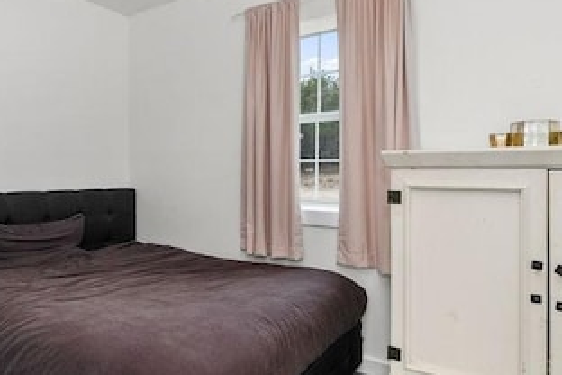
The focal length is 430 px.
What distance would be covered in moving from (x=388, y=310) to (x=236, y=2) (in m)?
2.28

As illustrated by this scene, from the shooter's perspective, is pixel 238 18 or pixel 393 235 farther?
pixel 238 18

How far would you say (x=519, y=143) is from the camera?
1.89m

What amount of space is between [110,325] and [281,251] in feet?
4.52

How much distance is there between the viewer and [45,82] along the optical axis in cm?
297

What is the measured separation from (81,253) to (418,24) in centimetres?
247

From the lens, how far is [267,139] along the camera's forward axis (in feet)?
9.11

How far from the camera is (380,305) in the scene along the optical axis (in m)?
2.52

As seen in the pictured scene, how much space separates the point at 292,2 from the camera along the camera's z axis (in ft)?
8.80

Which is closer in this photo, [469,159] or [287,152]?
[469,159]

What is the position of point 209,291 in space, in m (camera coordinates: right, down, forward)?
(-0.35, 0.49, 2.03)

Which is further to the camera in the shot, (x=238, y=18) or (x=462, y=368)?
(x=238, y=18)

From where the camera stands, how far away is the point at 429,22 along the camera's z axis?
7.65 ft

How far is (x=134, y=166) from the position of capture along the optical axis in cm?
361

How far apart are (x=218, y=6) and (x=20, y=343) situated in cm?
251

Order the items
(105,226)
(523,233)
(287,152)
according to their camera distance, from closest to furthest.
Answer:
1. (523,233)
2. (287,152)
3. (105,226)

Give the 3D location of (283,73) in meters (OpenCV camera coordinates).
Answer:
(0.00, -0.74, 2.71)

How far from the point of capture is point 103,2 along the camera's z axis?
3.28 meters

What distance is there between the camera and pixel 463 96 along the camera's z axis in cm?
226

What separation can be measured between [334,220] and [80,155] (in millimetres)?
2032

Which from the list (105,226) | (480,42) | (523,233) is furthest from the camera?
(105,226)

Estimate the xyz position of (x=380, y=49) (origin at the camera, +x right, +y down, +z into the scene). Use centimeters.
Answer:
(54, -77, 238)

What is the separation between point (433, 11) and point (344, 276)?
1.54 meters
